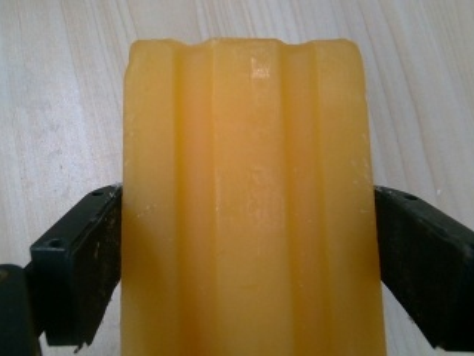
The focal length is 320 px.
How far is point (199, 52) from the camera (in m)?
0.088
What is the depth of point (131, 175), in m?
0.086
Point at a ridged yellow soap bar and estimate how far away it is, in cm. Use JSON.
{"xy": [252, 270], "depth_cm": 8.1}
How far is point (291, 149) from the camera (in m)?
0.086
